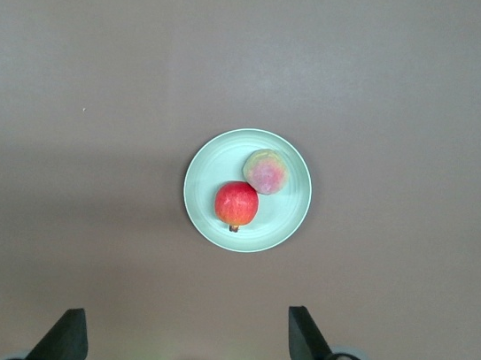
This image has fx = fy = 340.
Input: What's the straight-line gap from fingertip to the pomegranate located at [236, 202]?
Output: Approximately 41.1 cm.
